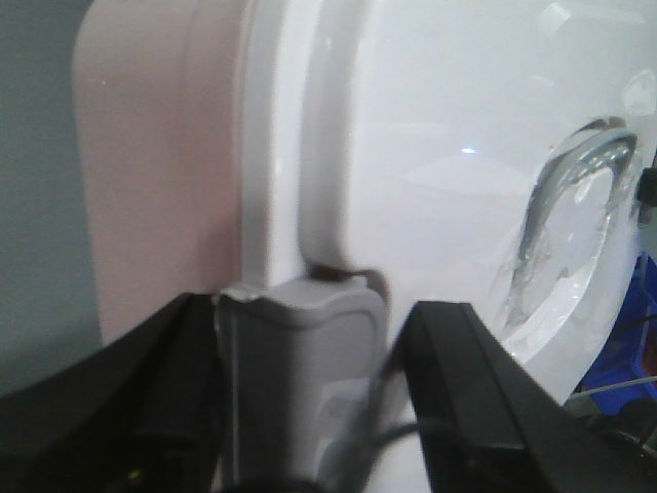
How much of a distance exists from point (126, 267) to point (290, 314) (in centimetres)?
5.4

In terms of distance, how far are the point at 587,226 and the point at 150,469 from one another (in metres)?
0.211

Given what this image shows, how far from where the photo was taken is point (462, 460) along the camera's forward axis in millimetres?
72

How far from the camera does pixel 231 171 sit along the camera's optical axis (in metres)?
0.089

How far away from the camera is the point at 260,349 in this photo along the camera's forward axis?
0.091 meters

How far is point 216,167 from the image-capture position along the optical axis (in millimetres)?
91

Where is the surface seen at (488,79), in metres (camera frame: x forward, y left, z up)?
(0.113, -0.039, 0.032)

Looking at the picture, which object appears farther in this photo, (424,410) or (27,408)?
(424,410)

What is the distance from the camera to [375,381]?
0.348ft

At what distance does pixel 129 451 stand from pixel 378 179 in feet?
0.198

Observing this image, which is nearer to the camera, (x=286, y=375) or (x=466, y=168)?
(x=286, y=375)

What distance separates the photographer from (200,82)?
8.8 centimetres

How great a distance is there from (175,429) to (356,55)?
0.212 feet

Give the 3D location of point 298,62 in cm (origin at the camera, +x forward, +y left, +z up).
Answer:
(8.2, 0.3, 2.6)

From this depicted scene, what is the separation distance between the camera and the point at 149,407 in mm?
78

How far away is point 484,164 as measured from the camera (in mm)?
127

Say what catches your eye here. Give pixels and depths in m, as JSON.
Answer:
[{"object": "grey latch", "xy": [297, 361], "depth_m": 0.089}, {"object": "glossy lid", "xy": [441, 122], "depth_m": 0.105}]

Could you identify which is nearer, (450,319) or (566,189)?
(450,319)
